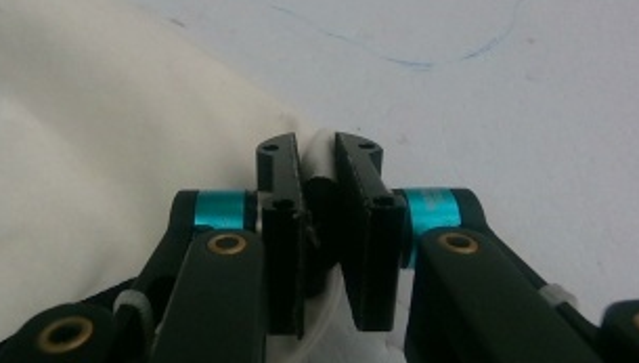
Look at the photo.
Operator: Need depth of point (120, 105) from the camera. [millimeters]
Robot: 112 mm
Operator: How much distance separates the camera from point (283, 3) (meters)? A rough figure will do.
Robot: 0.15 m
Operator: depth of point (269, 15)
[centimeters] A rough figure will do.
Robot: 15 cm
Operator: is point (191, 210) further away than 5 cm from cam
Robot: yes
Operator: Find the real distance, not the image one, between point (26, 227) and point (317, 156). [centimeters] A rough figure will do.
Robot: 7 cm
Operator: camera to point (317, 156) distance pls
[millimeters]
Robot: 109 mm
